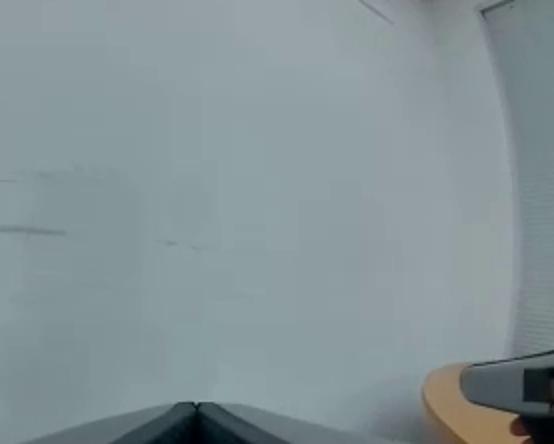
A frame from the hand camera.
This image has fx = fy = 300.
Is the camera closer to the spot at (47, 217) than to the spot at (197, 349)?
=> Yes
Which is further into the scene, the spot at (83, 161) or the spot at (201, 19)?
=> spot at (201, 19)
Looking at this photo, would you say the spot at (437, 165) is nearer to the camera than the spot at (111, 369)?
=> No
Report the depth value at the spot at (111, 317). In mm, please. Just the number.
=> 500
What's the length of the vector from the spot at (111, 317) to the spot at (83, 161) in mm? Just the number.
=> 314
